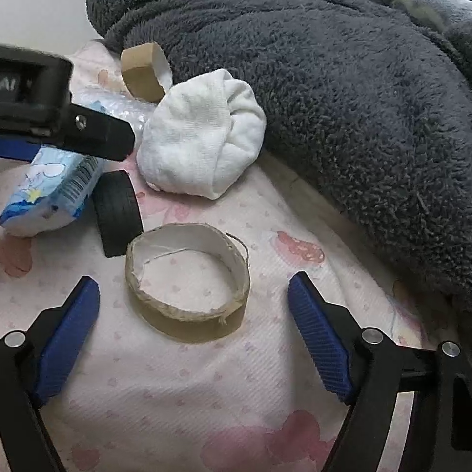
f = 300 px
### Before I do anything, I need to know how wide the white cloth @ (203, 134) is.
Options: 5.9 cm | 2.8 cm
5.9 cm

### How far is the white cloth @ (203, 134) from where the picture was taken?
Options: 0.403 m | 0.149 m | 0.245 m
0.149 m

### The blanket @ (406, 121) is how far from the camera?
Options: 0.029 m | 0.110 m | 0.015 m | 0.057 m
0.110 m

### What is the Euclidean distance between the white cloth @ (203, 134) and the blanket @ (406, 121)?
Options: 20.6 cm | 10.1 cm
10.1 cm

